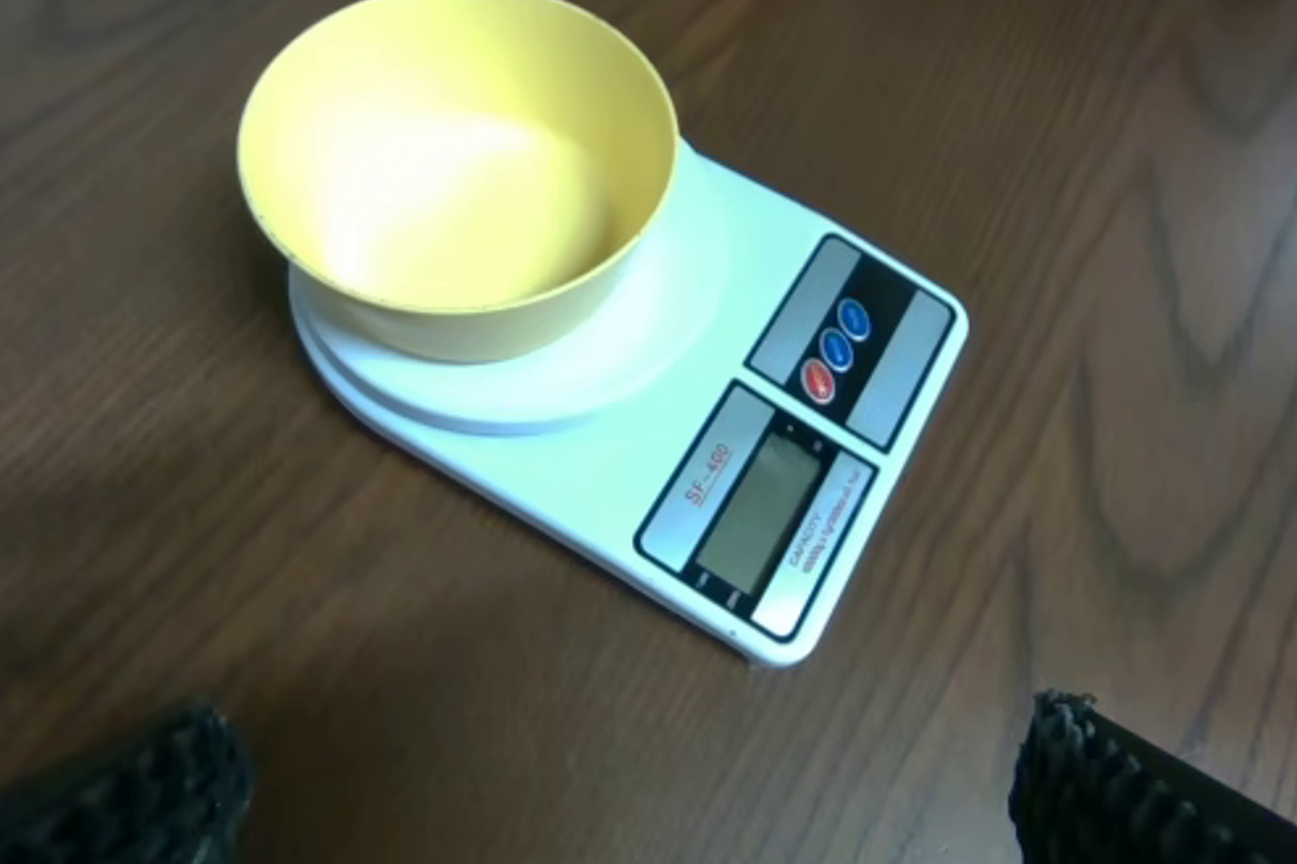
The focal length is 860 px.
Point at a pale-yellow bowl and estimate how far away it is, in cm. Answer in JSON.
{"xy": [460, 140], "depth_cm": 28.2}
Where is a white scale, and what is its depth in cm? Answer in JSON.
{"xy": [694, 439], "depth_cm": 26.6}
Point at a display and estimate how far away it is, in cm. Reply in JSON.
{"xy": [765, 505], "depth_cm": 26.2}
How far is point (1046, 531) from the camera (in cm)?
28.5
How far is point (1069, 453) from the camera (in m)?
0.299
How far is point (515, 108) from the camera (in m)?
0.282
